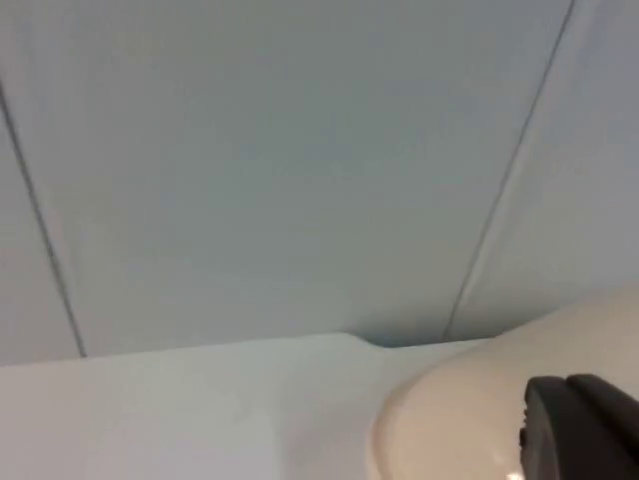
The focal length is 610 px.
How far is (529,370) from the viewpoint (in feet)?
1.17

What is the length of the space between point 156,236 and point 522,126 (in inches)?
12.63

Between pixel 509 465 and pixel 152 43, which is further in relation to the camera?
pixel 152 43

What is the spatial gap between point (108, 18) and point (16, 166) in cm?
13.4

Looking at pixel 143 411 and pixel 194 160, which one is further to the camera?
pixel 143 411

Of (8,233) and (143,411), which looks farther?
(143,411)

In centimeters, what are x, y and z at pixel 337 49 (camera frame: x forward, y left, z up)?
(42.6, -1.0, 14.0)

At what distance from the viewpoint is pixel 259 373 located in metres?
0.62

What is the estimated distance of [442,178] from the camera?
1.772 feet

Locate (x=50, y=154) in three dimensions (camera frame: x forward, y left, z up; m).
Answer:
(0.437, 0.193, 0.068)

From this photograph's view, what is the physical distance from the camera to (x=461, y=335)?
2.431 feet

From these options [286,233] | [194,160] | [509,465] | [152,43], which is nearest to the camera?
[509,465]

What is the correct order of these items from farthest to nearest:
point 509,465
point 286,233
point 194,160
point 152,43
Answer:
point 286,233 > point 194,160 > point 152,43 > point 509,465

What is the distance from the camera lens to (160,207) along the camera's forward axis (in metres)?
0.49

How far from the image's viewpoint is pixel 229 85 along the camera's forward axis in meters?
0.43

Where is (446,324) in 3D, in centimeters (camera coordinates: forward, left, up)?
(71.3, -14.3, -8.5)

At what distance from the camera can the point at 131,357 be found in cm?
61.9

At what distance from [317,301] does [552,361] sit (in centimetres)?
30.3

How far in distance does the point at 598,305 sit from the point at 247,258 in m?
0.29

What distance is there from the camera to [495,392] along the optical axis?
352mm

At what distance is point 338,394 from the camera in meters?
0.61

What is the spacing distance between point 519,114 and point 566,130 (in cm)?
5.7

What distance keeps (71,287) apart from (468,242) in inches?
14.76
